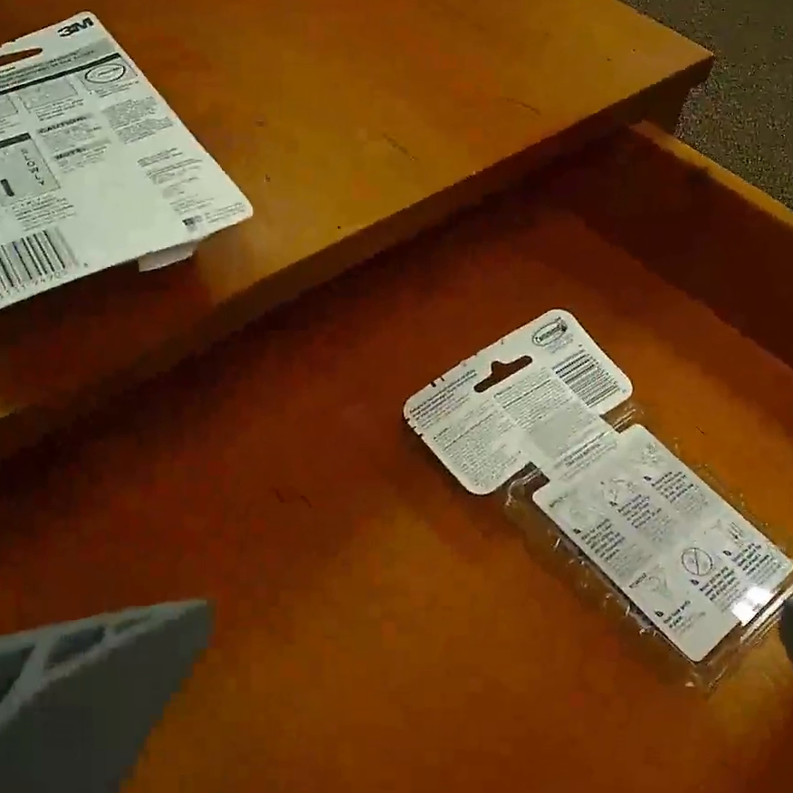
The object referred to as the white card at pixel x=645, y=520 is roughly 9.2 cm long.
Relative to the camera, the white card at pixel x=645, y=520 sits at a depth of 36.1 cm.
